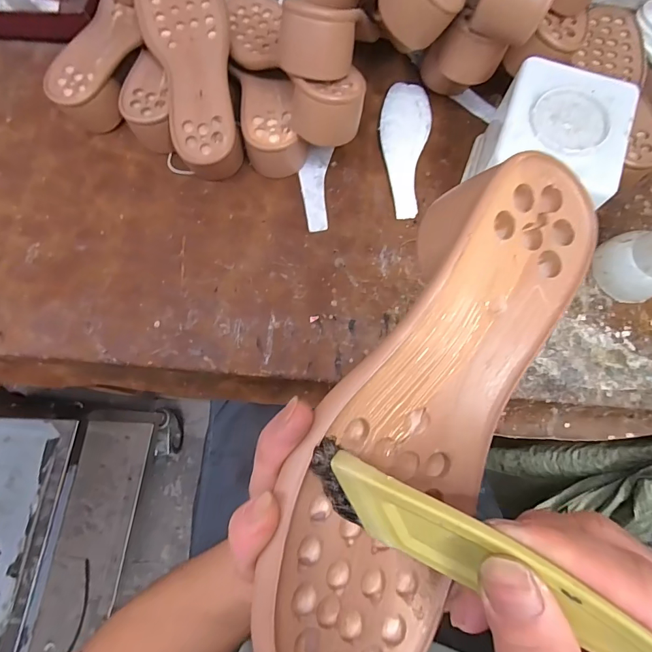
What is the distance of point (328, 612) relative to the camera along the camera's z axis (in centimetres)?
16.3

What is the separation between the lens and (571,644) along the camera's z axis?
118mm

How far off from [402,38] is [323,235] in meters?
0.20

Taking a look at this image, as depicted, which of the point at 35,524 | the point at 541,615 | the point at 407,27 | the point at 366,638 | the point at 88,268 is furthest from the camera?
the point at 35,524

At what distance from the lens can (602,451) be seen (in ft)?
1.77

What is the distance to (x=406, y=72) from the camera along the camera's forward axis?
49.0 cm

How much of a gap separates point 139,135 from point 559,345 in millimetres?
501

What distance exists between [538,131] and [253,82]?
0.30m

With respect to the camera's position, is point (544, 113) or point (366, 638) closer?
point (366, 638)

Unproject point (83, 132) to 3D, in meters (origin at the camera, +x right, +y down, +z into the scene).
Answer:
(-0.280, -0.223, 0.470)

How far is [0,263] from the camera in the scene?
1.420 feet

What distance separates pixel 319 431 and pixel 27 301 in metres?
0.41

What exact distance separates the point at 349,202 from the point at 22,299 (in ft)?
1.18

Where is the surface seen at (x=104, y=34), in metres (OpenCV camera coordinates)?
(-0.251, -0.329, 0.460)

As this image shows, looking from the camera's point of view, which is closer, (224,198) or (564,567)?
(564,567)

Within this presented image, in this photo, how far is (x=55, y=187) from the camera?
0.46 meters

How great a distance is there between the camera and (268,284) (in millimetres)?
424

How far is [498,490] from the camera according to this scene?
2.433 ft

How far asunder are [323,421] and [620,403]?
1.217ft

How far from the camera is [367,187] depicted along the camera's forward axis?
449mm

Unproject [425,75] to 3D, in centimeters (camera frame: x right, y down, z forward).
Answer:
(11.5, -28.8, 46.8)

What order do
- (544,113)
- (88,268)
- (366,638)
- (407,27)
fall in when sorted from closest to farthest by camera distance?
(366,638) → (544,113) → (407,27) → (88,268)

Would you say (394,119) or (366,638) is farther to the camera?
(394,119)
